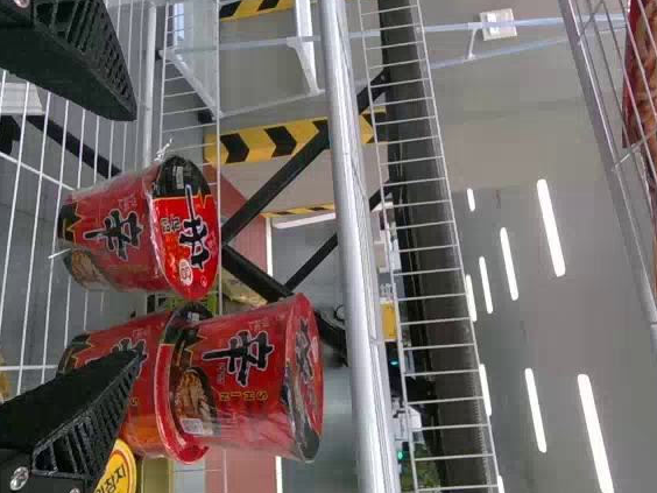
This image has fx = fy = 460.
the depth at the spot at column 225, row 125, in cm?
182.5
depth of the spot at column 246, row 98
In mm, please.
1843
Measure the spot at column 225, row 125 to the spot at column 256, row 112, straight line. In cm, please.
13.7
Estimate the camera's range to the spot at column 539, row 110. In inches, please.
64.4
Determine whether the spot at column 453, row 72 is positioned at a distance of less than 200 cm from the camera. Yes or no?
yes
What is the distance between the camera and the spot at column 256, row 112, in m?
1.818
